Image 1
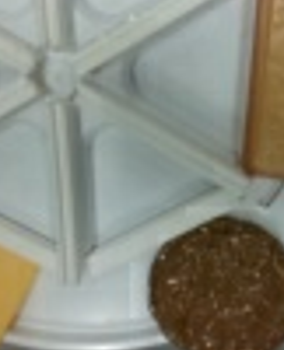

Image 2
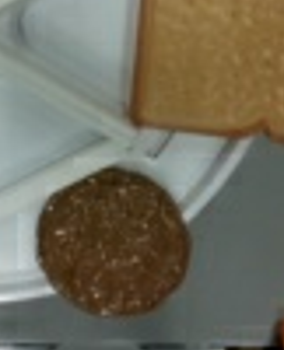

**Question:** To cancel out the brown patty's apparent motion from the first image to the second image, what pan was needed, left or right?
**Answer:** Left.

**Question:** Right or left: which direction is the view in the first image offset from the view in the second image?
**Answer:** Left.

